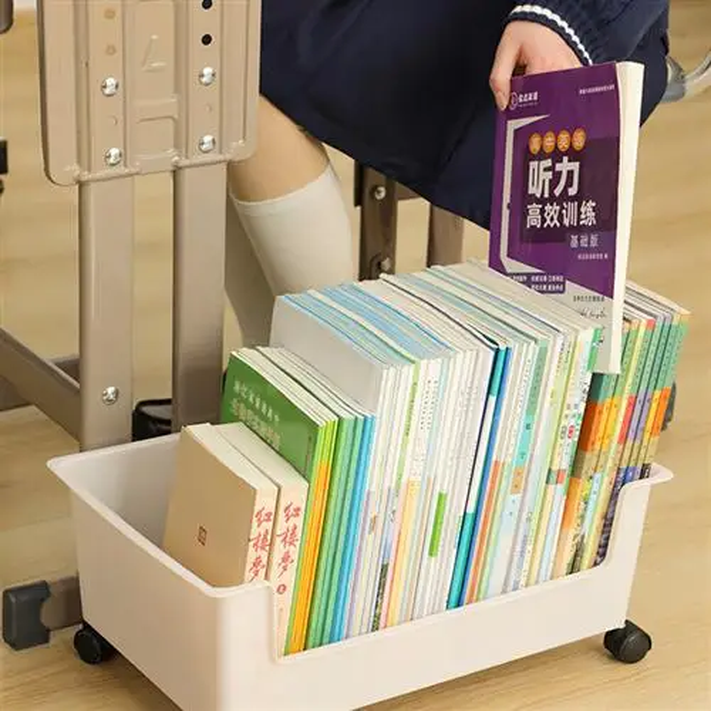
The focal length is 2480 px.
Q1. Which sits further from the lens, the beige book cover at (282, 516) or the white knee sock at (287, 249)?
A1. white knee sock

Q2. Which sits further from the lens, the point at (657, 514) or the point at (434, 566)?
A2. point at (657, 514)

Q3. How far is the green book at (292, 444) from where the picture was taken, in m? Number only.
A3. 2.24

Q4. Roughly how far is the green book at (292, 444) from the purple workbook cover at (560, 192) in the actual scene, in m? Number only.
A4. 0.35

Q5. How far away does the purple workbook cover at (560, 192) sit from the point where this was shot, in m? Number only.
A5. 2.33

Q6. distance the white knee sock at (287, 249) and the beige book cover at (282, 516)
In m, please. Number only.
A6. 0.49

Q7. What's the camera's distance to the point at (369, 432), in m? Number only.
A7. 2.22

Q8. how far between the point at (657, 514) and the point at (434, 566)
In m, please. Number only.
A8. 0.56

